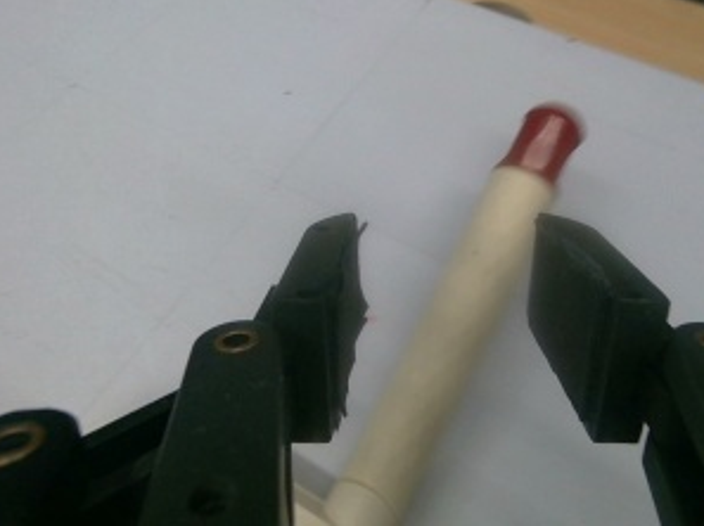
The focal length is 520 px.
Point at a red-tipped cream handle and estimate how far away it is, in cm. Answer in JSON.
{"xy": [373, 491], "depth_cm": 14.3}
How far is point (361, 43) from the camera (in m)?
0.265
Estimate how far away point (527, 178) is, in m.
0.193
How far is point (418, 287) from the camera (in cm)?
19.6
